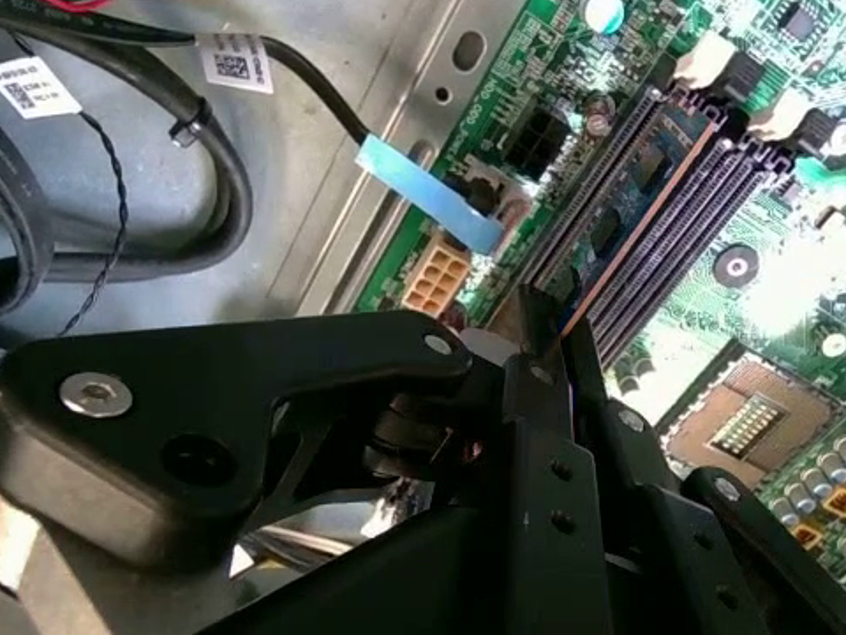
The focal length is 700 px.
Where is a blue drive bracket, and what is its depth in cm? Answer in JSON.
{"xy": [478, 231], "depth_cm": 15.2}
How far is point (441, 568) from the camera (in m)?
0.077
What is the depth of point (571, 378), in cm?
13.5
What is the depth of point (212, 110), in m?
0.172
